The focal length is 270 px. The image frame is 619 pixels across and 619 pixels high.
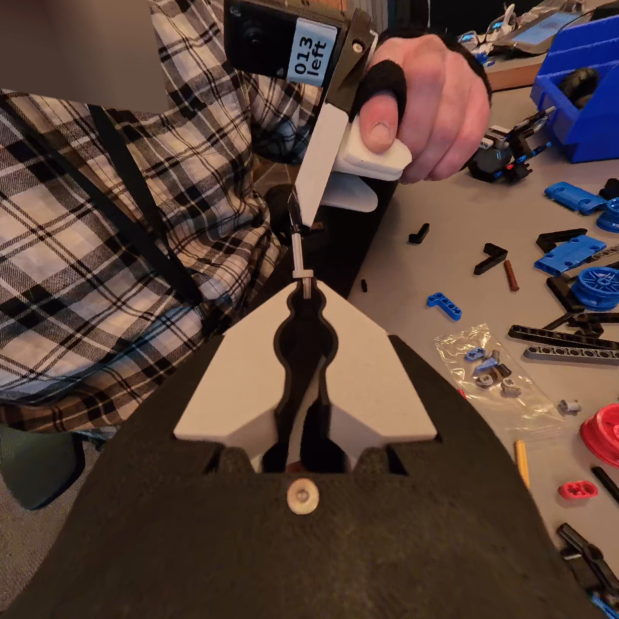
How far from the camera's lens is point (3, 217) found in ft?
0.51

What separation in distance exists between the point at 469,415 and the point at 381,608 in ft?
0.15

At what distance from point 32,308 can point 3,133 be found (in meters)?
0.10

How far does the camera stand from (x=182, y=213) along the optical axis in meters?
0.23

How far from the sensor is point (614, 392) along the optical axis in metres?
0.18

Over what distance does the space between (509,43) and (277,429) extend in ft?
2.95

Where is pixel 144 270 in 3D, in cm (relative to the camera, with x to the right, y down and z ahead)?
(-13.5, -3.1, 21.9)

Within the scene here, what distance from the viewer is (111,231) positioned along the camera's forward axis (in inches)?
7.67

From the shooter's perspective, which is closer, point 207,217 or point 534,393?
point 534,393

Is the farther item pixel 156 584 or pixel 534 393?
pixel 534 393

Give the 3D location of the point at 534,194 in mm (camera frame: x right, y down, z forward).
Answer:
(272, -139, 331)

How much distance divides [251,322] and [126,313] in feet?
0.55

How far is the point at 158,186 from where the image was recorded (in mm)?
221

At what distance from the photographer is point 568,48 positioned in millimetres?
404

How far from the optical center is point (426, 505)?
0.160 ft

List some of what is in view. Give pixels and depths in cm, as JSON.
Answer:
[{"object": "long grey beam", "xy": [574, 355], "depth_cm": 19.4}, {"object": "blue storage bin", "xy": [591, 101], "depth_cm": 29.8}, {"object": "light grey axle", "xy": [299, 253], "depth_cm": 15.3}, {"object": "small blue L-shaped beam", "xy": [443, 306], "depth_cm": 25.1}]

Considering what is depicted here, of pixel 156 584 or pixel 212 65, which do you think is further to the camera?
pixel 212 65

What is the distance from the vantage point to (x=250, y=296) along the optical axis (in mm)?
310
